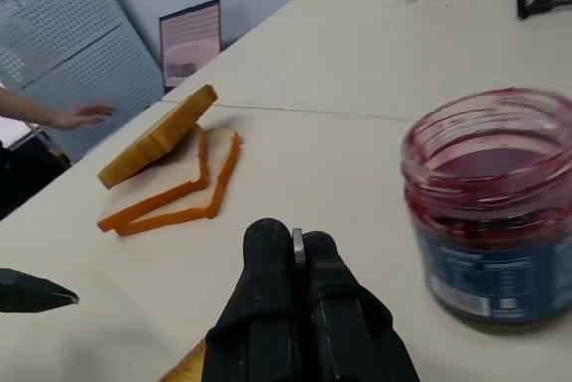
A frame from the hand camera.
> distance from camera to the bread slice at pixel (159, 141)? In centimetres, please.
33.9cm.
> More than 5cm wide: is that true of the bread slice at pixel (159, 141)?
no
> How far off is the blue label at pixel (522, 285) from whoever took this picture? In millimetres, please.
Estimated at 130mm.
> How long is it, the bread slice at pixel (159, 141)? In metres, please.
That's around 0.148m.
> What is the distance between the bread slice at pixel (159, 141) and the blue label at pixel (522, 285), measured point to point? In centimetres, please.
~28.5cm
